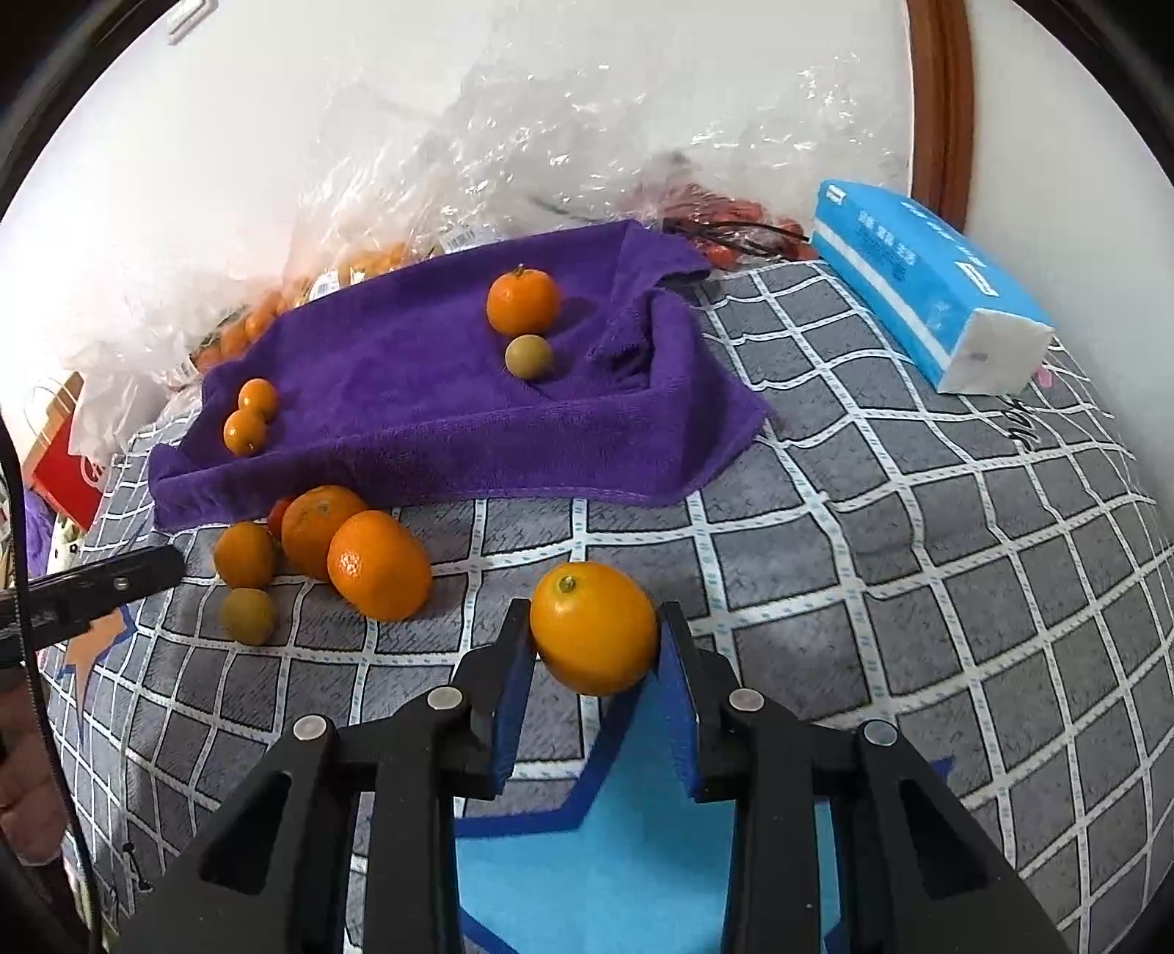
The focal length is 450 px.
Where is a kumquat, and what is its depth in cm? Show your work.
Position in the image: (593, 637)
Opposite edges: (530, 629), (657, 629)
Size in pixels = 657 - 530 = 127 px
Physical size ≈ 3.0 cm
Distance = focal length · physical size / size in pixels = 450 · 3.0 / 127 = 10.6 cm
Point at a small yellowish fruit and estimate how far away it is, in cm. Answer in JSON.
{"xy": [529, 357], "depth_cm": 21.0}
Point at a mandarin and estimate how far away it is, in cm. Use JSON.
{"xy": [523, 301], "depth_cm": 22.9}
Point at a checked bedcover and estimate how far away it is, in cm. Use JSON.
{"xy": [918, 588], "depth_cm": 12.0}
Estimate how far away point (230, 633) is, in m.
0.147
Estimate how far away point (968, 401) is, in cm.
16.8
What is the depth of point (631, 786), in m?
0.107
